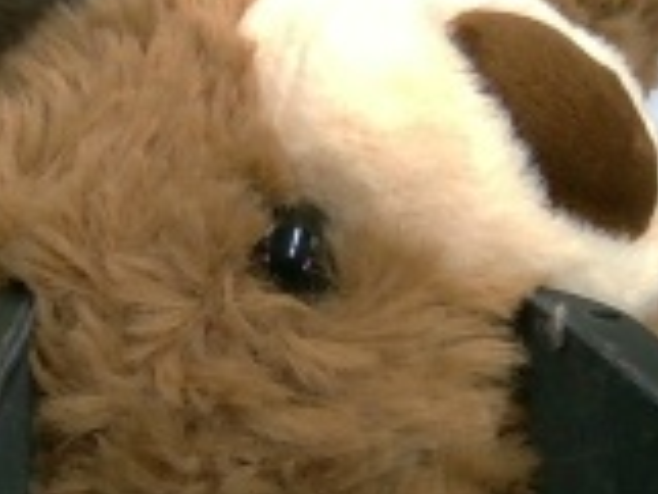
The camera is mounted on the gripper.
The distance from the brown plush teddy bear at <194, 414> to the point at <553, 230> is 1.6 inches.
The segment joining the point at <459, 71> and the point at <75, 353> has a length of 1.9 inches.
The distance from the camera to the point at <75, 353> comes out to 3.5 inches.
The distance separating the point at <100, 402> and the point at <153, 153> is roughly 1.1 inches.
